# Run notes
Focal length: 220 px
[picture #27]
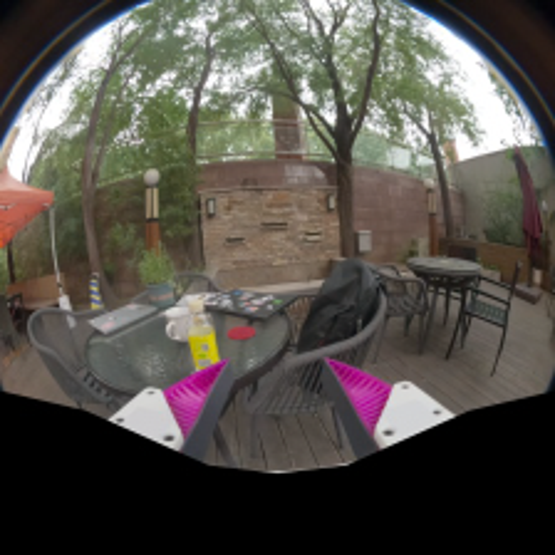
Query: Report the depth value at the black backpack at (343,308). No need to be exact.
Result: 2 feet
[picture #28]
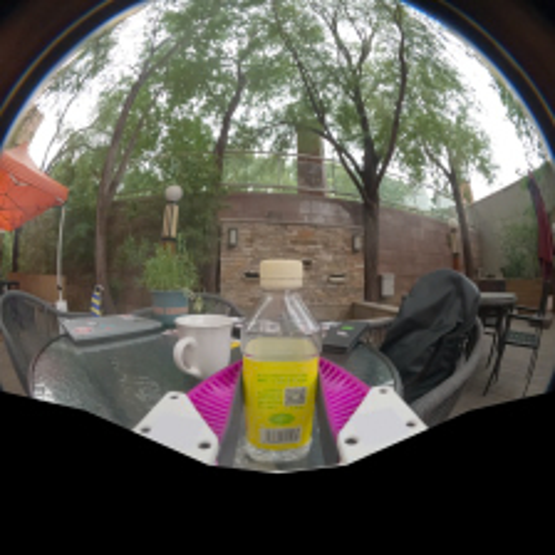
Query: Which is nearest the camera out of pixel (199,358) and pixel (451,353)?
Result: Pixel (199,358)
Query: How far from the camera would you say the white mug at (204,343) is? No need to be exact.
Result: 1 foot
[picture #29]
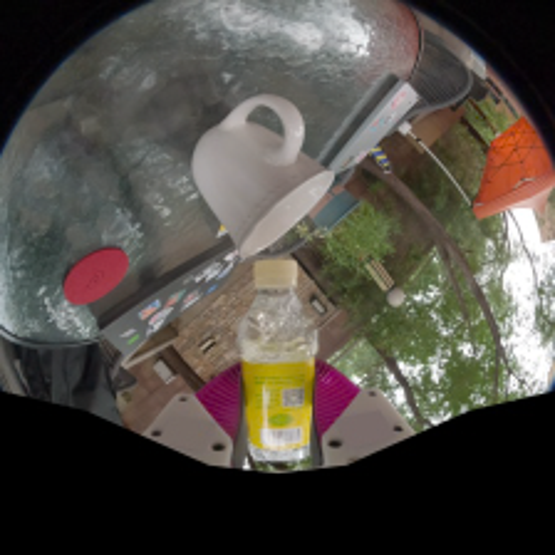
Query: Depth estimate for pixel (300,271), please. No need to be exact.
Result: 11 feet
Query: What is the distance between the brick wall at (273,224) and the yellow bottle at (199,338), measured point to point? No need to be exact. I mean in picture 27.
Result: 12 feet
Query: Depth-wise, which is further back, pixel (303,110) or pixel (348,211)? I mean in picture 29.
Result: Pixel (348,211)
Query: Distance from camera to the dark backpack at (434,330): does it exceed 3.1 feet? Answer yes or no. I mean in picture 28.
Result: No
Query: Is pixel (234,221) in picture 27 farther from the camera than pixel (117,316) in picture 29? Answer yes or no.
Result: Yes
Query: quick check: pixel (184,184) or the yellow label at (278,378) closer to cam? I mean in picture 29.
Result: The yellow label at (278,378)
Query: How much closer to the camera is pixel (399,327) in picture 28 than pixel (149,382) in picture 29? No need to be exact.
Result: 10 feet
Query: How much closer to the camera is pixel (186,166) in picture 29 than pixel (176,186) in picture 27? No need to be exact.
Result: 9 feet
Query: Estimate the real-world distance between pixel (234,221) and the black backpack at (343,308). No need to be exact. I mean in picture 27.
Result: 11 feet
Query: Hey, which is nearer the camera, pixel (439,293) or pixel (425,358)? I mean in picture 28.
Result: Pixel (425,358)
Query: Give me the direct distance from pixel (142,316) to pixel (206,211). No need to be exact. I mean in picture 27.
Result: 10 feet
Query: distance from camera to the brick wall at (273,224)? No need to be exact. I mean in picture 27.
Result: 13 feet
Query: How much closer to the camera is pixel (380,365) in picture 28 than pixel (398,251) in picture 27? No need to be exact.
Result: 14 feet
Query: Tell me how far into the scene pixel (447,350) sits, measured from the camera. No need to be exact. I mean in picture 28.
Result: 1 foot
